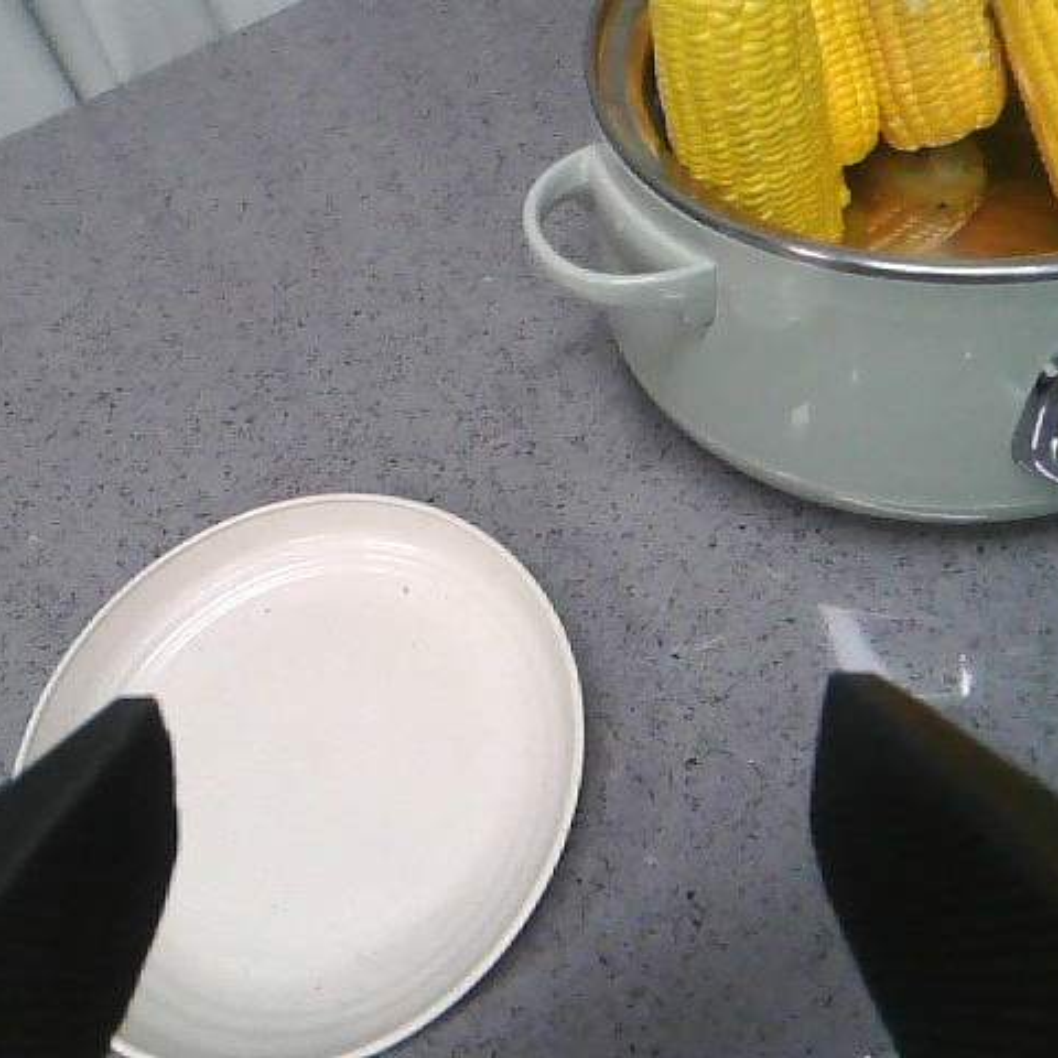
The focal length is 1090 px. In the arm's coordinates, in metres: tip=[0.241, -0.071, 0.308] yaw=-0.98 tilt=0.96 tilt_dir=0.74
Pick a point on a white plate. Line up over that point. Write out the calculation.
White plate: at (358, 671)
Going straight down, the gripper lands at: (645, 1028)
Gap right in the picture: about -0.093 m
Gap up in the picture: about 0.116 m
Picture right, in the arm's axes = (cos(yaw), sin(yaw)) = (cos(-0.98), sin(-0.98)) = (0.557, -0.830)
Picture up, in the arm's axes = (-sin(yaw), cos(yaw)) = (0.830, 0.557)
Move = gap right * picture right + gap up * picture up = -0.093 * (0.557, -0.830) + 0.116 * (0.830, 0.557) = (0.044, 0.142) m
New position = tip + move = (0.241, -0.071) + (0.044, 0.142) = (0.285, 0.071) m
Distance to move = sqrt(0.044^2 + 0.142^2) = 0.149 m
Already lined up (within 0.02 m)? 0.149 >= 0.02, so no
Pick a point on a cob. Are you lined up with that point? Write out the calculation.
Cob: at (942, 82)
Going straight down, the gripper lands at: (645, 1028)
Gap right in the picture: about 0.129 m
Gap up in the picture: about 0.278 m
Picture right, in the arm's axes = (cos(yaw), sin(yaw)) = (cos(-0.98), sin(-0.98)) = (0.557, -0.830)
Picture up, in the arm's axes = (-sin(yaw), cos(yaw)) = (0.830, 0.557)
Move = gap right * picture right + gap up * picture up = 0.129 * (0.557, -0.830) + 0.278 * (0.830, 0.557) = (0.303, 0.048) m
New position = tip + move = (0.241, -0.071) + (0.303, 0.048) = (0.544, -0.023) m
Distance to move = sqrt(0.303^2 + 0.048^2) = 0.307 m
Lined up (within 0.02 m)? 0.307 >= 0.02, so no
